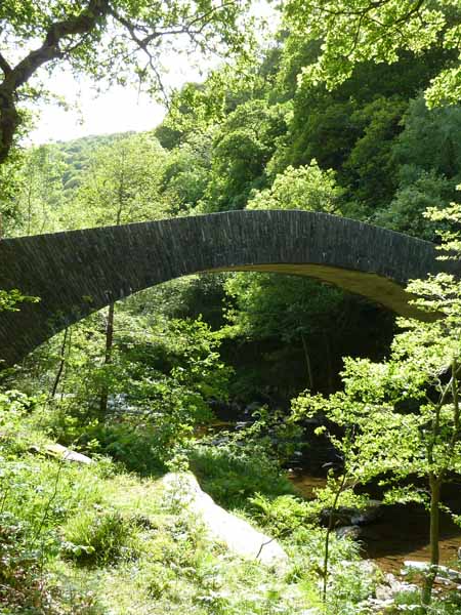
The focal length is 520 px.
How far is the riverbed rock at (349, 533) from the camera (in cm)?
716.4
